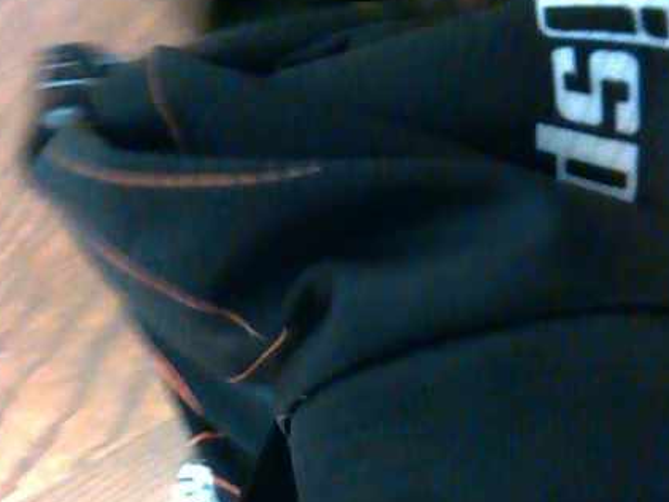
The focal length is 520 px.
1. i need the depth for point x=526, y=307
79 millimeters
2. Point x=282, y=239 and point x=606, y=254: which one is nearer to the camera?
point x=606, y=254
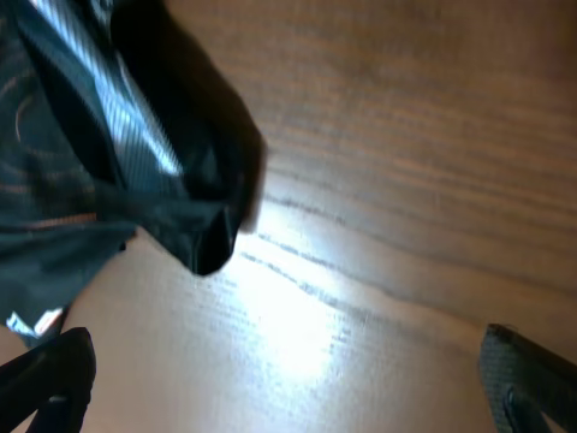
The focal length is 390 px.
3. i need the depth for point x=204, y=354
242 millimeters
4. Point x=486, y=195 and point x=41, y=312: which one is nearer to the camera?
point x=486, y=195
